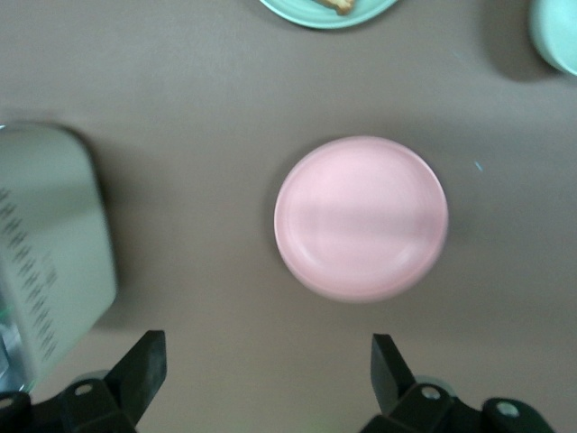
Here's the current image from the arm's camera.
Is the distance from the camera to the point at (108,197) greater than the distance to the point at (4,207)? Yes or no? Yes
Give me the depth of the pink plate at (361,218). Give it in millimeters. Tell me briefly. Maybe 432 mm.
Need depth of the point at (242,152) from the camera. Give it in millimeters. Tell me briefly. 410 mm.
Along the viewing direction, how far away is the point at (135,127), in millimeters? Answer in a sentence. The depth is 406 mm.
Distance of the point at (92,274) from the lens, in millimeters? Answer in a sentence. It's roughly 404 mm from the lens.
